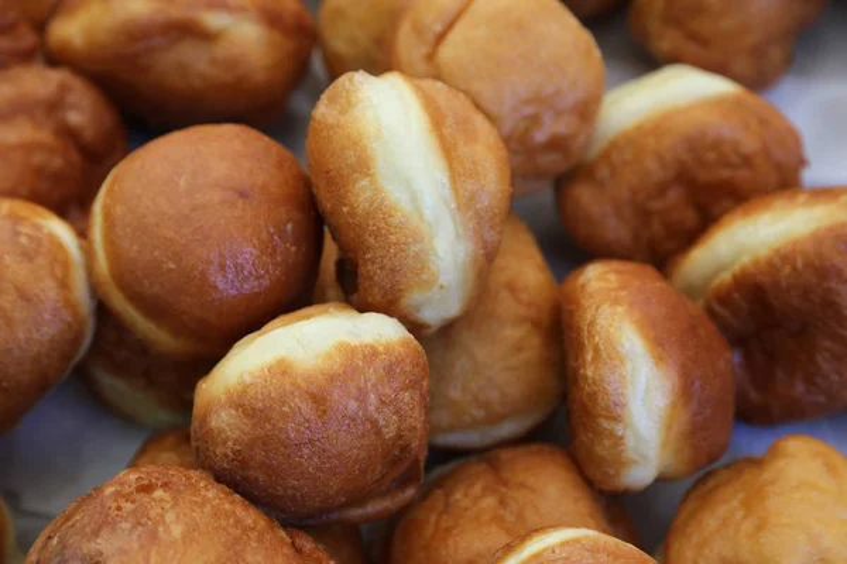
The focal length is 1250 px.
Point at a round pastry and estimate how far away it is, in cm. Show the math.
Location: (408, 193)
Opposite edges: (377, 78), (442, 323)
Size in pixels = √((442 − 377)² + (323 − 78)²) = 253 px
Real size ≈ 7.2 cm
Distance from the camera = focal length × real size / size in pixels = 1250 × 7.2 / 253 = 35.6 cm
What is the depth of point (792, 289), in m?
0.381
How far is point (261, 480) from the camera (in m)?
0.337
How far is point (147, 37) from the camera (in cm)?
42.4
